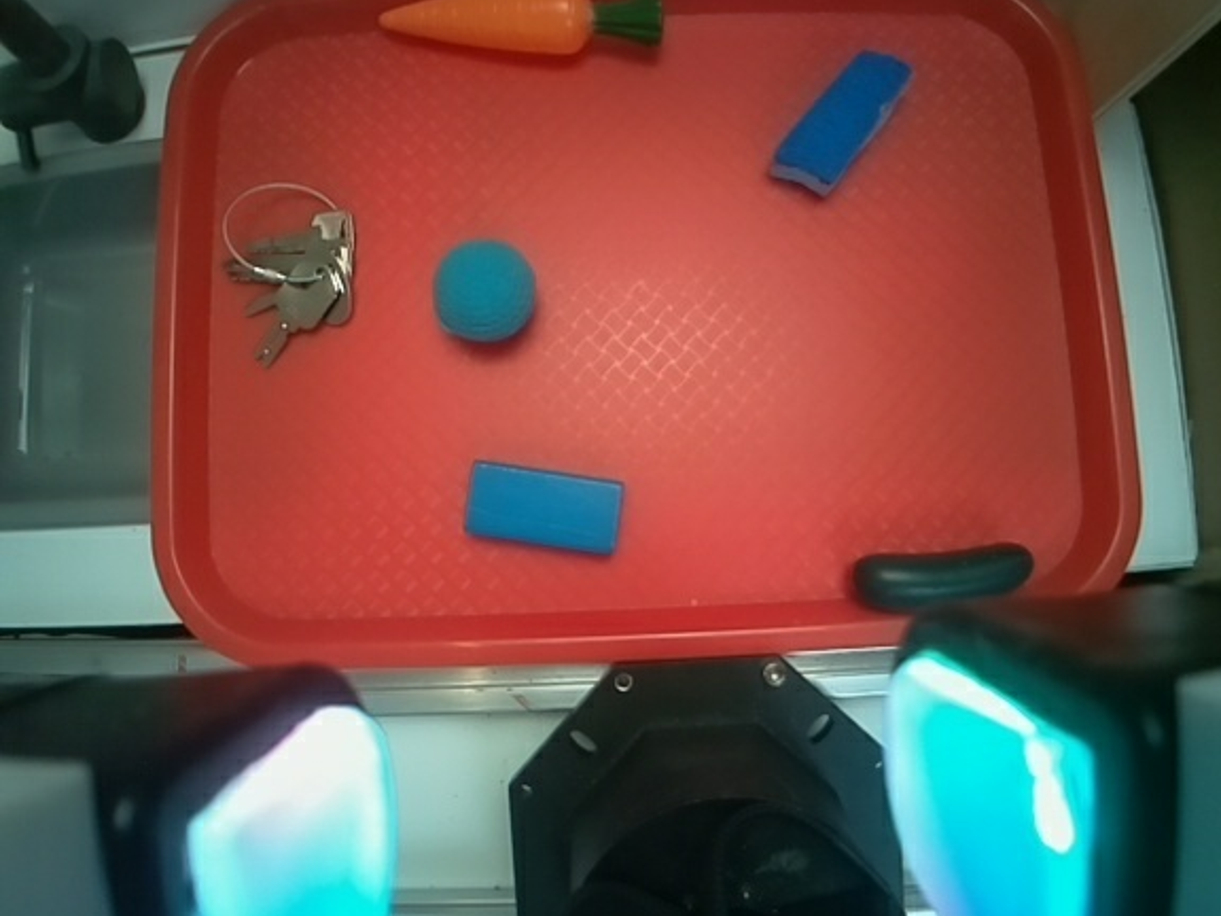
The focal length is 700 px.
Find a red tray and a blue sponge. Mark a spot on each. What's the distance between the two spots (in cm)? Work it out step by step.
Red tray: at (639, 624), depth ~ 27.6 cm
Blue sponge: at (842, 121), depth ~ 28.7 cm
Offset in the image plane ~ 22.3 cm
Depth offset = 28.7 - 27.6 = 1.1 cm
Total distance = sqrt(offset in the image plane**2 + depth offset**2) = sqrt(22.3**2 + 1.1**2) = 22.3 cm
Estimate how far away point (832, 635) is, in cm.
27.2
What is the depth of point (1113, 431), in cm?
28.1
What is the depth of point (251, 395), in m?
0.291
